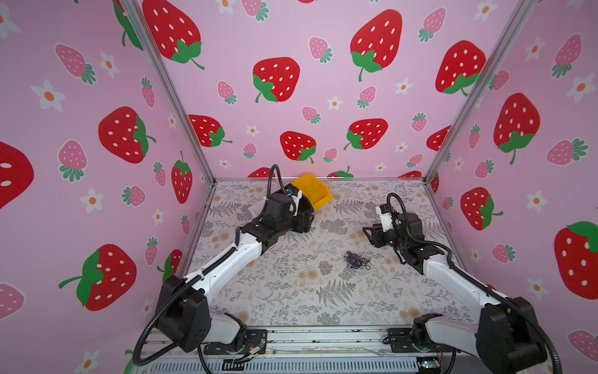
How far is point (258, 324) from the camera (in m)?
0.79
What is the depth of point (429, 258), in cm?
59.4
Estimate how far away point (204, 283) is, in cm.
44.3
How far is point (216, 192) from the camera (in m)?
1.18
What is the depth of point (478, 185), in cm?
90.4
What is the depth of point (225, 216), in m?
1.09
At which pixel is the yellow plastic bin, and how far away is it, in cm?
(319, 193), 110.4 cm
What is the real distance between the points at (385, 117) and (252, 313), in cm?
96.4
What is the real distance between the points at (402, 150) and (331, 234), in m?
0.56
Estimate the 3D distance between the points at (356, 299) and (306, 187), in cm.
57.2
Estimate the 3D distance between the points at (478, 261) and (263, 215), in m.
0.88
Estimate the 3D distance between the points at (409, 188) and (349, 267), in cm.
57.8
